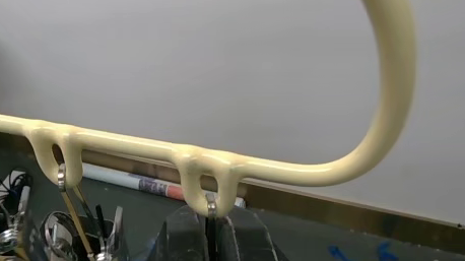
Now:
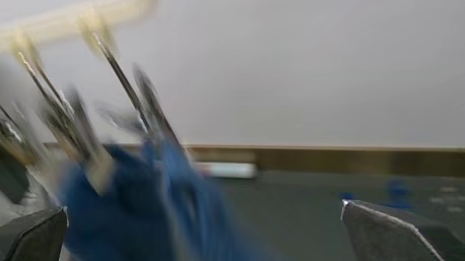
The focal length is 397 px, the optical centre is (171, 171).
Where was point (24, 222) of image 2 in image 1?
on the gripper
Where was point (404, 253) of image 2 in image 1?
on the gripper
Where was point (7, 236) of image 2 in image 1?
on the gripper
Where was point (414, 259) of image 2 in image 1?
on the gripper
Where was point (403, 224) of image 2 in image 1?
on the gripper
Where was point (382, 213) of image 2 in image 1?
on the gripper
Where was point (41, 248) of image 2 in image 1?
on the gripper
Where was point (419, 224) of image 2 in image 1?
on the gripper
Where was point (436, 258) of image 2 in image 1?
on the gripper
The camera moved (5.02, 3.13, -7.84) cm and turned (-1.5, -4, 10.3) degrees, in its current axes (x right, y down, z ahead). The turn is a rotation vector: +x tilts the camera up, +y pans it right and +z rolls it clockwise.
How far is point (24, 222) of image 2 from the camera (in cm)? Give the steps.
Same point in image 1: it moves with the camera, so can't triangulate
Depth by eye ≈ 8.6 cm
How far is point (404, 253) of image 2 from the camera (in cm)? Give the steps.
Same point in image 1: it moves with the camera, so can't triangulate
Depth by eye ≈ 7.7 cm
